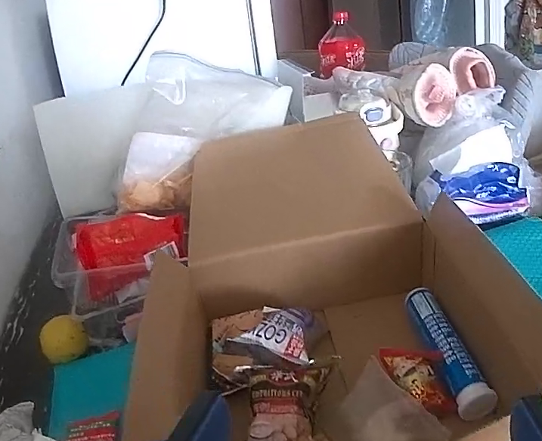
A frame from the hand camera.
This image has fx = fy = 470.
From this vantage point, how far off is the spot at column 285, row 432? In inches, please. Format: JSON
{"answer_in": 12.0}

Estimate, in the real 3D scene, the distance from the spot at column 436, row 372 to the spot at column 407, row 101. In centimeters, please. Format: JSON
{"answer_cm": 41.1}

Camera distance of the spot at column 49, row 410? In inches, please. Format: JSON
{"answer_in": 16.6}

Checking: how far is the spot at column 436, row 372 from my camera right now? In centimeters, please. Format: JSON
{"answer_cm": 34.5}

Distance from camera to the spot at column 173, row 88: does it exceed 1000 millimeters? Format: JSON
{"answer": false}

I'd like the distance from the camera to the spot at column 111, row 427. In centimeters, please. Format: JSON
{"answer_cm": 38.0}

